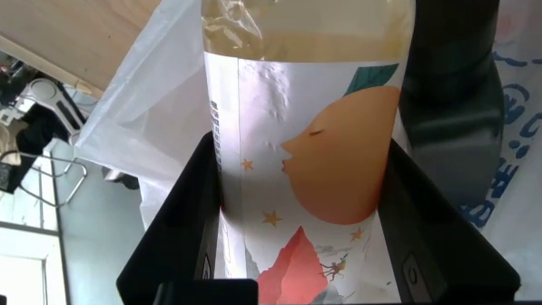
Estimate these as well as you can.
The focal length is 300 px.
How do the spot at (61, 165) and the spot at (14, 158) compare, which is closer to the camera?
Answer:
spot at (14, 158)
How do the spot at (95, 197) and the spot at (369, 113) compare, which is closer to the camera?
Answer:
spot at (369, 113)
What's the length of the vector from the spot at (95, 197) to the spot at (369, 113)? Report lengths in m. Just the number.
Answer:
2.89
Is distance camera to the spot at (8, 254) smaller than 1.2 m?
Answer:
no
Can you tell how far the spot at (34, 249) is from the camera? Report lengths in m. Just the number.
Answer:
2.45
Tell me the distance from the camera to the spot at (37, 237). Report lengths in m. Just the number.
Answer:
2.43
